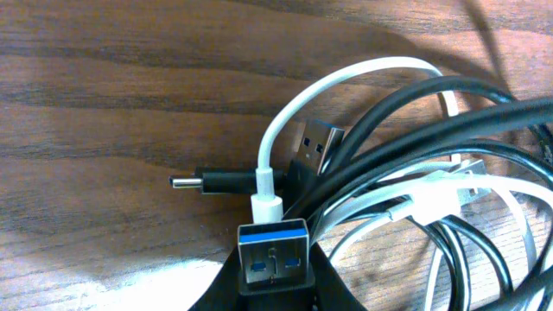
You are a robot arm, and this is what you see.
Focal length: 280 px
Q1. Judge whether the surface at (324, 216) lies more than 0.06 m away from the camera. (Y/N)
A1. Y

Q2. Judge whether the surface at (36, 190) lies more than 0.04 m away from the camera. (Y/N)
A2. Y

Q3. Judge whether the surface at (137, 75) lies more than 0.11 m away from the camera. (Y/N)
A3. N

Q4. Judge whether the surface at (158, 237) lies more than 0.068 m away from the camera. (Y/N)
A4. Y

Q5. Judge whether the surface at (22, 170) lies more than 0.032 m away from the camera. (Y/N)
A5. Y

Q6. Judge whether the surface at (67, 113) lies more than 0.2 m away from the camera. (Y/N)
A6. N

